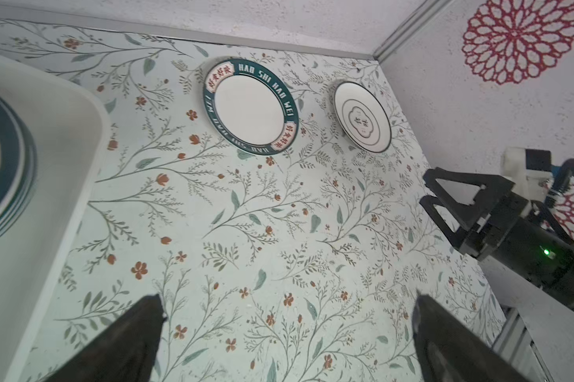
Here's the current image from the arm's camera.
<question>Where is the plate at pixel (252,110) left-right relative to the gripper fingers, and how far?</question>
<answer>Laterally, the plate at pixel (252,110) lies away from the gripper tips by 0.055 m to the left.</answer>
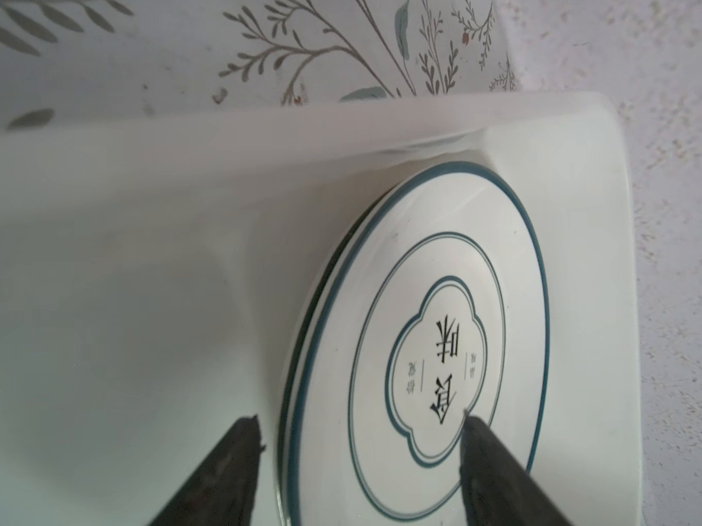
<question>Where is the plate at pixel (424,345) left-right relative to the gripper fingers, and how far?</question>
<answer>Laterally, the plate at pixel (424,345) lies away from the gripper tips by 0.033 m to the right.</answer>
